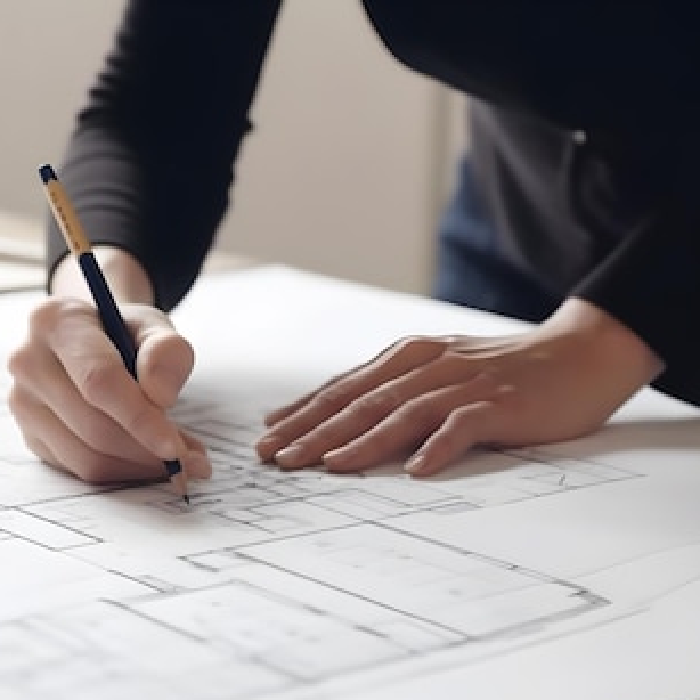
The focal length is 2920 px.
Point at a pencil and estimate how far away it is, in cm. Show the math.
Pixel: (99, 292)
Edges: (44, 165), (188, 500)
Size in pixels = sqrt((188 - 44)^2 + (500 - 165)^2) = 365 px
Physical size ≈ 15.5 cm
Distance = focal length * physical size / size in pixels = 2920 * 15.5 / 365 = 124.0 cm
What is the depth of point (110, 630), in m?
1.008
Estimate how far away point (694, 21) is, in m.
1.424
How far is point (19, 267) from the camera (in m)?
1.659
